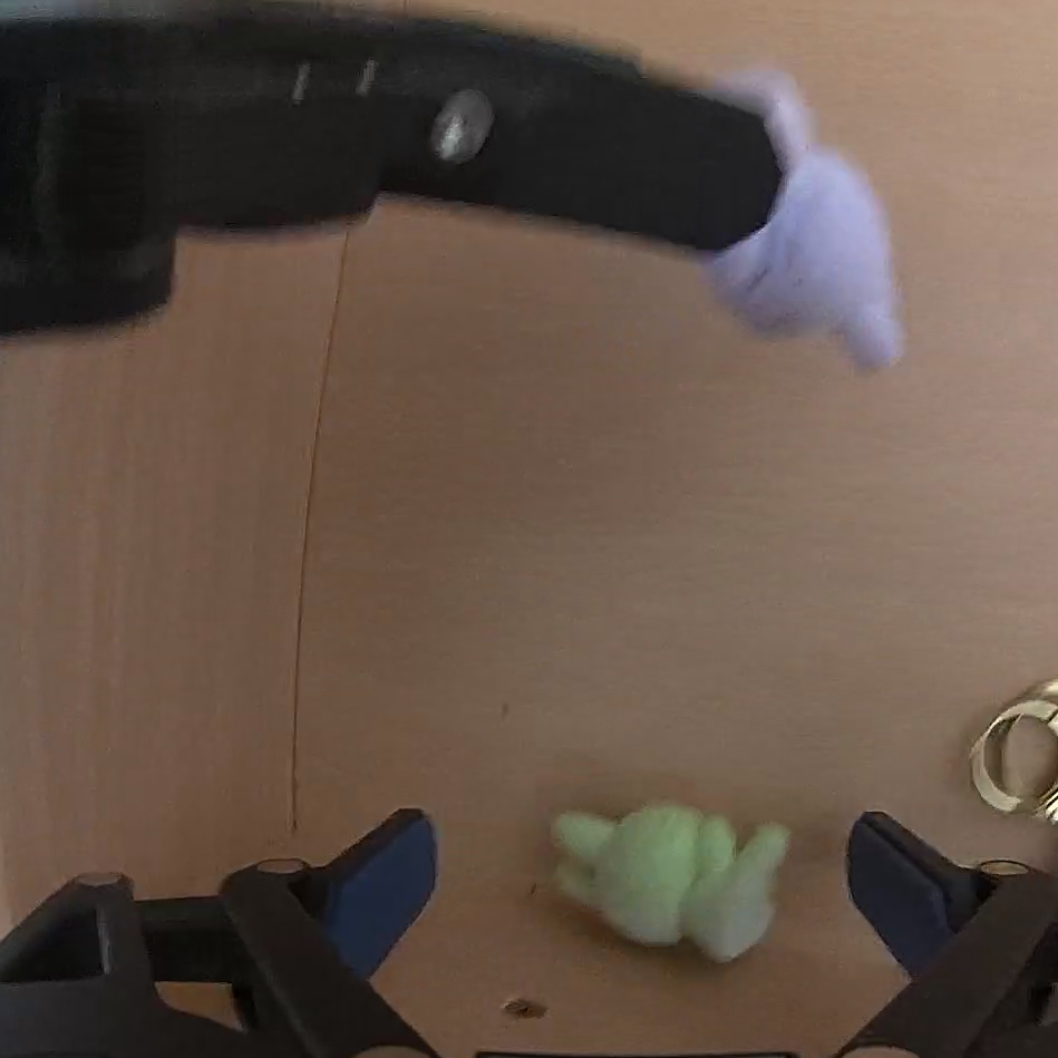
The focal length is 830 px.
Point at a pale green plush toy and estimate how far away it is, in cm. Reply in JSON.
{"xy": [665, 874], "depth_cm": 16.7}
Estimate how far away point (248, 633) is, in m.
0.192
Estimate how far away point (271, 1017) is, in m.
0.064
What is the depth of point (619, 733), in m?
0.184
